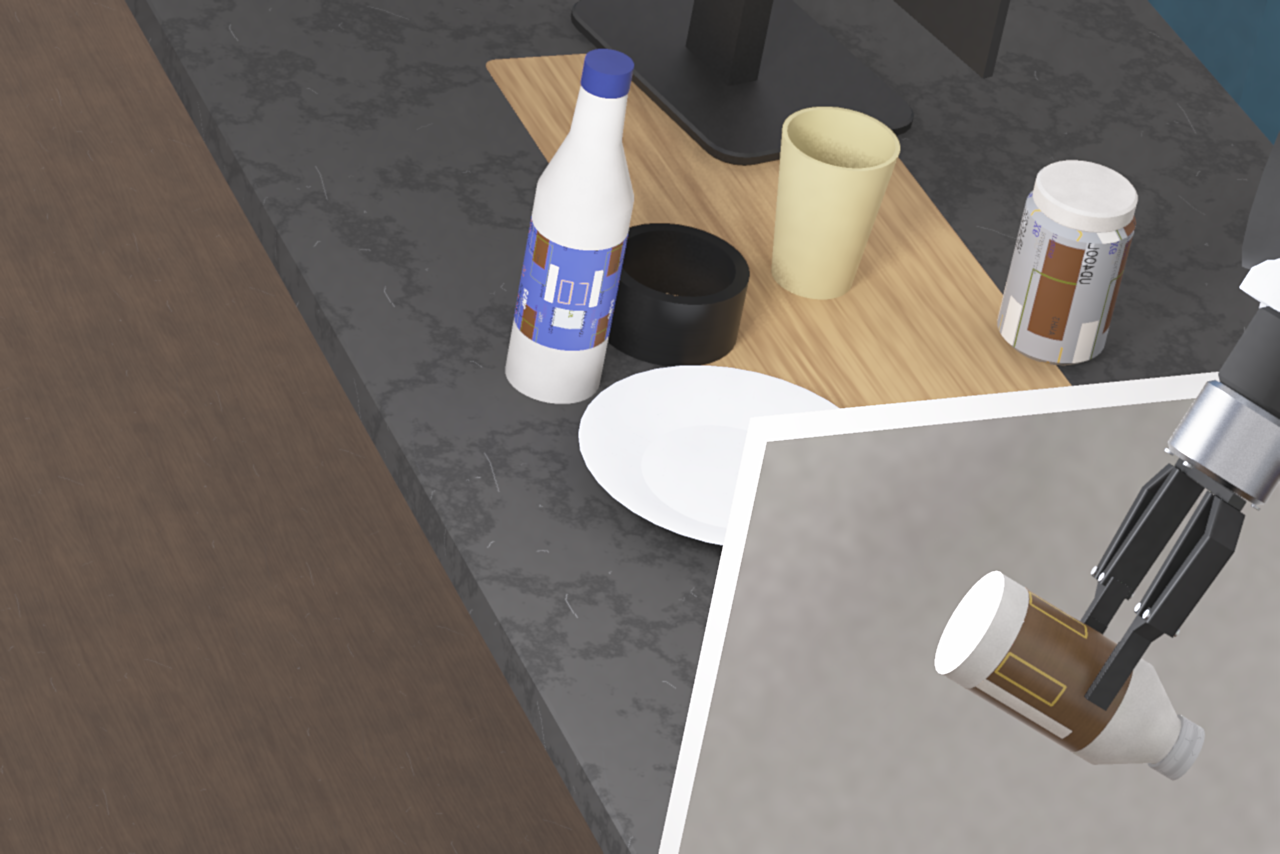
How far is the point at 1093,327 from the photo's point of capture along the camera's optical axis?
3077 mm

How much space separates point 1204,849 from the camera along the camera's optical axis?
2694mm

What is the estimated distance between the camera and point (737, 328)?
3040 millimetres

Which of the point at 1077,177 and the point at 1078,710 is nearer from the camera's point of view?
the point at 1078,710

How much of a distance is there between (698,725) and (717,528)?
15.36 inches

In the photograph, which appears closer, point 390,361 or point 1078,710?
point 1078,710

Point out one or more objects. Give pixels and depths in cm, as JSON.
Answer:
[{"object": "jar", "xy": [1068, 263], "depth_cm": 304.2}, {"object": "bottle", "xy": [1056, 676], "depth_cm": 230.4}]

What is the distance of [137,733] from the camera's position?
152.38 inches

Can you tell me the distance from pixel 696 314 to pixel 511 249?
0.540ft

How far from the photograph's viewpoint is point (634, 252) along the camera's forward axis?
305.9 centimetres

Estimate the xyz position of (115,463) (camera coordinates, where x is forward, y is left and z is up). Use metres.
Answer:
(4.170, 0.460, -0.032)

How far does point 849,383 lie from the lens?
303.6cm

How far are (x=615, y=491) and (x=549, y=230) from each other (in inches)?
6.62

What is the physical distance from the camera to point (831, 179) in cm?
304.8

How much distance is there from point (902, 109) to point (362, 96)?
38.0 cm

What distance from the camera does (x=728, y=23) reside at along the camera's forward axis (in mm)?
3283

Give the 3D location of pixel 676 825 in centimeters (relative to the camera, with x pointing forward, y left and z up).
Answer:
(253.3, -1.9, -21.2)

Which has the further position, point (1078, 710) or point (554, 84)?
point (554, 84)
